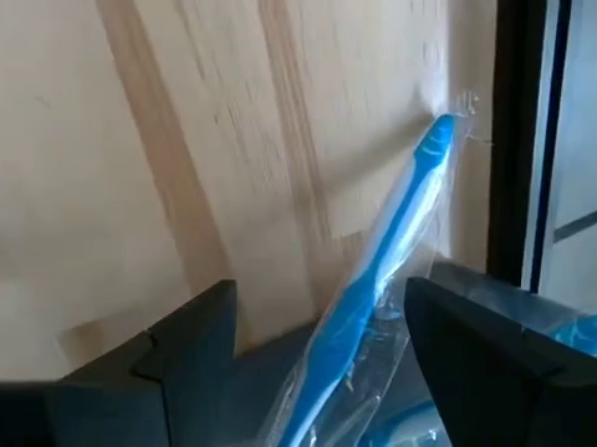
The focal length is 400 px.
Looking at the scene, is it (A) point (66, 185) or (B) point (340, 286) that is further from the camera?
(B) point (340, 286)

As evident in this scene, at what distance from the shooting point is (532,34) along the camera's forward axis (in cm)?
15.2

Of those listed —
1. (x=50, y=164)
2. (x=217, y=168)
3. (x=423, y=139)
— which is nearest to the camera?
(x=50, y=164)

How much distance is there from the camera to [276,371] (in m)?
0.150

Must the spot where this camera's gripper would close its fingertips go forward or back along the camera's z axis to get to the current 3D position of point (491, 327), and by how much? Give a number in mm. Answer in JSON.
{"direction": "back", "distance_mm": 35}

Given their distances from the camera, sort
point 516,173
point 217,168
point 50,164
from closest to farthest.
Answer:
point 50,164, point 217,168, point 516,173

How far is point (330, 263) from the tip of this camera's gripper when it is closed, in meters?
0.054

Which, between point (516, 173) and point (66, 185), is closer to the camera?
point (66, 185)

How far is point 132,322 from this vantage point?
13.4 cm

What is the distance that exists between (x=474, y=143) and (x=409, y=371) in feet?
0.330

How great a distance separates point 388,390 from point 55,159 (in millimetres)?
125

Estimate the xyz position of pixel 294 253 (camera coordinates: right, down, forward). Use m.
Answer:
(-0.002, 0.012, 0.154)

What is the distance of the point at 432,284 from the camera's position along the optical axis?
98mm

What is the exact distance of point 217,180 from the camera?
5.14 inches

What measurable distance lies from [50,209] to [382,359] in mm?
119

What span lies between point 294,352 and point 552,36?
0.508ft

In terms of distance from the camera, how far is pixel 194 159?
125 mm

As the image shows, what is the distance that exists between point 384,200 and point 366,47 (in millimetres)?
57

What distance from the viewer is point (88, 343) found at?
13.0 cm

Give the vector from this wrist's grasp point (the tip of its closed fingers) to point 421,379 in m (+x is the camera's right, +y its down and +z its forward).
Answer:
(0.033, 0.034, 0.026)

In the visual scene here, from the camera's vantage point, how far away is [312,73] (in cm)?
13.2

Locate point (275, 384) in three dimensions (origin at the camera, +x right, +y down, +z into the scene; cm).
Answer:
(-0.8, 5.9, 14.5)

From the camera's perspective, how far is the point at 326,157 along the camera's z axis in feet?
0.476

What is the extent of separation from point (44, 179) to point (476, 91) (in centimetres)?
16.0

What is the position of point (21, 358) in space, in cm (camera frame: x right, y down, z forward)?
(-8.6, 4.2, 12.2)

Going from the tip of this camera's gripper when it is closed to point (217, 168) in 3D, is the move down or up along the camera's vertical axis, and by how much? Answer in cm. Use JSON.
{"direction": "up", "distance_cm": 3.6}

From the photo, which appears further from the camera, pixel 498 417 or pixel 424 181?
pixel 424 181
